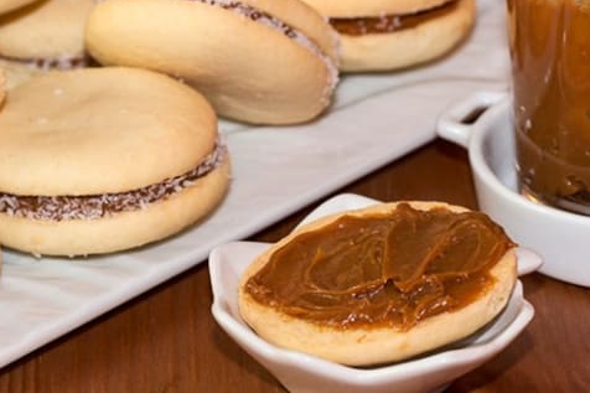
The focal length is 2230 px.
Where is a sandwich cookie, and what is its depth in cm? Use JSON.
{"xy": [379, 282], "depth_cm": 43.1}
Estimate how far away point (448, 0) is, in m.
0.560
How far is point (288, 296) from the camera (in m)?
0.433
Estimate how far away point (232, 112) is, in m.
0.538
